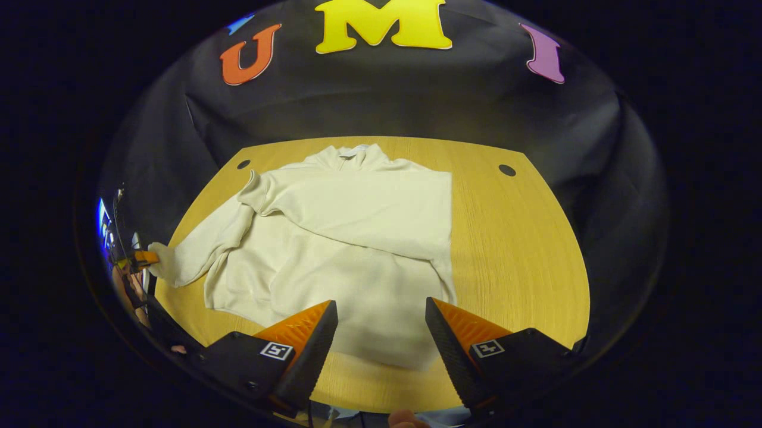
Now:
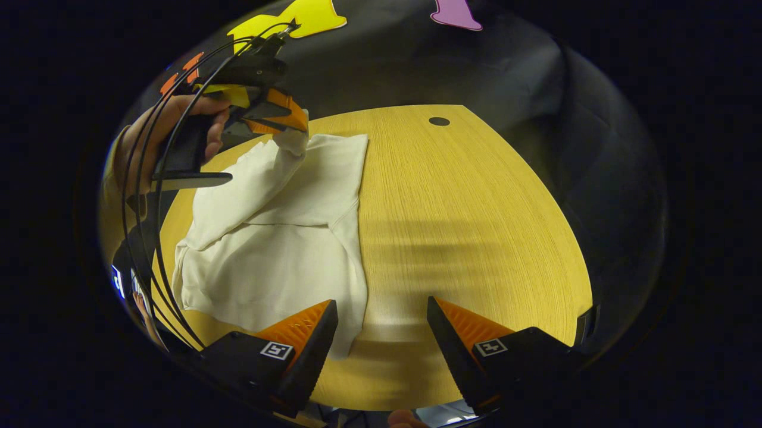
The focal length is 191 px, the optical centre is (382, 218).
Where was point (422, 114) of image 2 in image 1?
[492, 158]
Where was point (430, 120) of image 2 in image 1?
[499, 167]
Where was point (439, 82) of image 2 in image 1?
[510, 129]
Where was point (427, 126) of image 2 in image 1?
[497, 174]
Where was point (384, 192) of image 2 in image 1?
[469, 235]
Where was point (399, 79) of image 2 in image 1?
[479, 119]
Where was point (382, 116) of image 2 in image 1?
[457, 151]
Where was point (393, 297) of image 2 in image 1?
hidden
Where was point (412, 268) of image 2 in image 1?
[487, 304]
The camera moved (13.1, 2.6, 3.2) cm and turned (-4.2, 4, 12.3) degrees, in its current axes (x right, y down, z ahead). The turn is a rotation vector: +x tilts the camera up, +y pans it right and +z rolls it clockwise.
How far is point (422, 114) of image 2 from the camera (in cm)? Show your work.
Same point in image 1: (492, 158)
Lens distortion: too large to triangulate
Estimated depth ≈ 45.8 cm
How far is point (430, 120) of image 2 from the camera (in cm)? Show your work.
Same point in image 1: (499, 167)
Lens distortion: too large to triangulate
Estimated depth ≈ 43.1 cm
